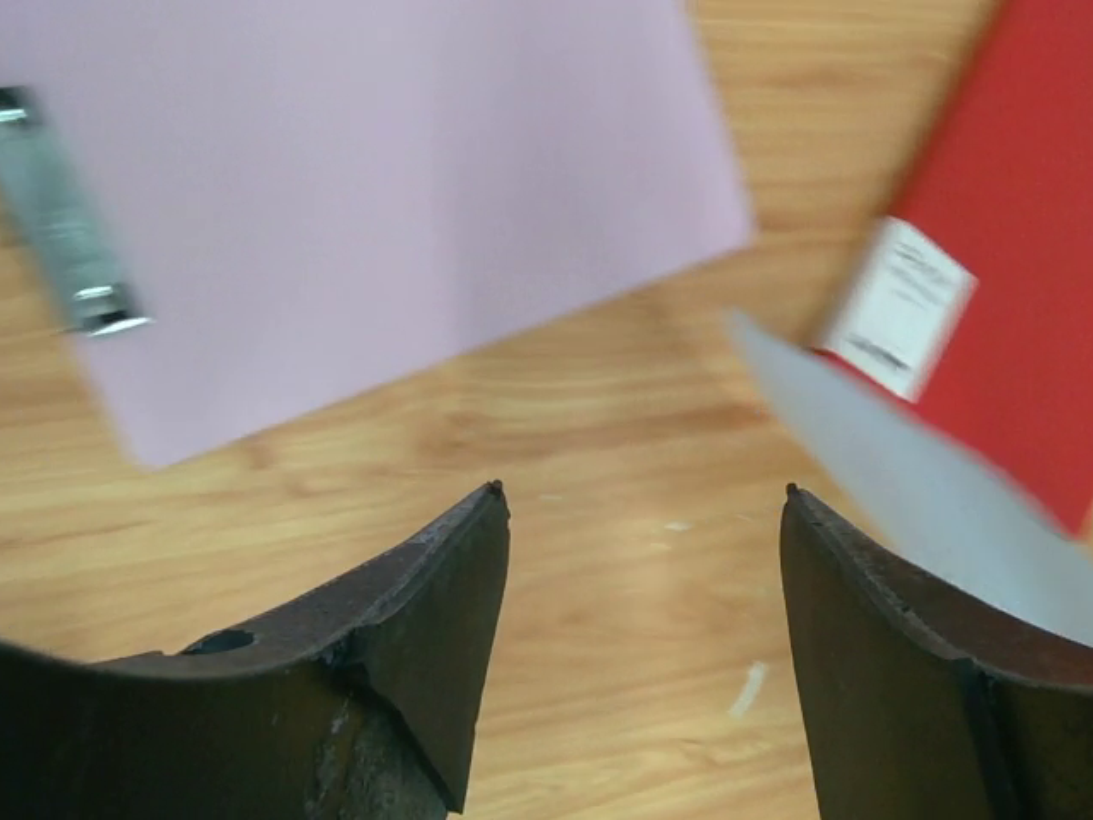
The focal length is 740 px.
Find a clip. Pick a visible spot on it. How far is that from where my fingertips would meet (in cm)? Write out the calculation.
Where the fingertips would meet: pixel (643, 504), depth ≈ 14.9 cm
Clip: pixel (52, 214), depth ≈ 29.6 cm
Forward = object depth - fingertip depth = 29.6 - 14.9 = 14.7 cm
Right of the fingertips ≈ -24.1 cm
Down from the fingertips ≈ -10.0 cm
Distance = √(forward² + right² + down²) = √(14.7² + (-24.1)² + (-10.0)²) = 29.9 cm
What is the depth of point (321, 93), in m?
0.322
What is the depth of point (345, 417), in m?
0.339
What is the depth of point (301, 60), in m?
0.319
